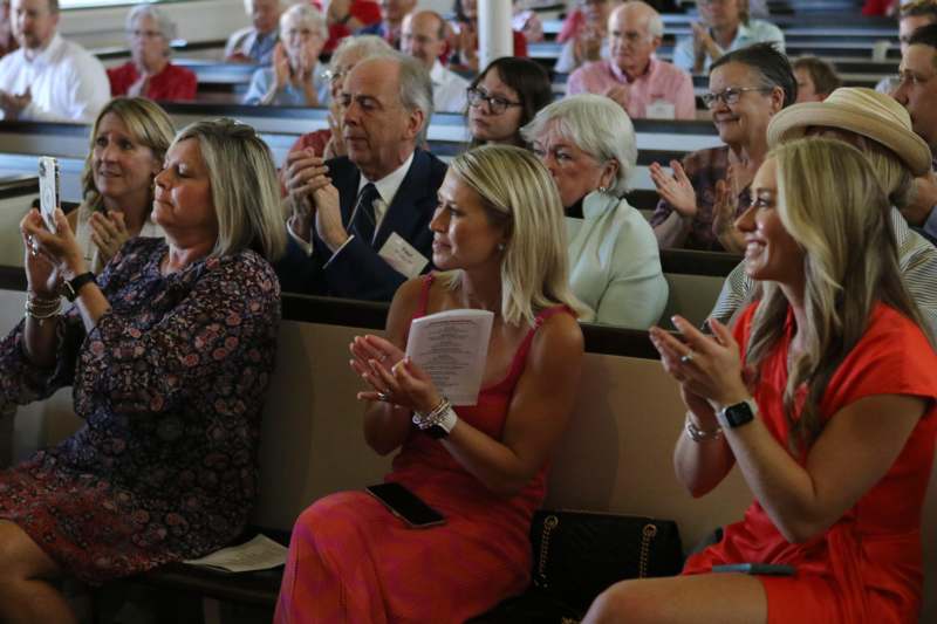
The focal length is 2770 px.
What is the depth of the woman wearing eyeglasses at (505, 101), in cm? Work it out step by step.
Edge pixels: (510, 56), (510, 145)
Actual size ≈ 26.0 cm
Size in pixels = 145 - 56 = 89 px
Depth = focal length × actual size / size in pixels = 2770 × 26.0 / 89 = 809.2 cm
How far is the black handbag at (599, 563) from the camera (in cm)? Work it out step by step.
Edge pixels: (533, 563), (683, 563)
Actual size ≈ 26.8 cm
Size in pixels = 683 - 533 = 150 px
Depth = focal length × actual size / size in pixels = 2770 × 26.8 / 150 = 494.9 cm
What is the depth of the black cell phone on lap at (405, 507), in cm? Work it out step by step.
Edge pixels: (377, 483), (433, 526)
Actual size ≈ 12.7 cm
Size in pixels = √((433 - 377)² + (526 - 483)²) = 71 px
Depth = focal length × actual size / size in pixels = 2770 × 12.7 / 71 = 495.5 cm
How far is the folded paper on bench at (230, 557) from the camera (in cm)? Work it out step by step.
Edge pixels: (190, 565), (280, 543)
Actual size ≈ 18.1 cm
Size in pixels = √((280 - 190)² + (565 - 543)²) = 93 px
Depth = focal length × actual size / size in pixels = 2770 × 18.1 / 93 = 539.1 cm
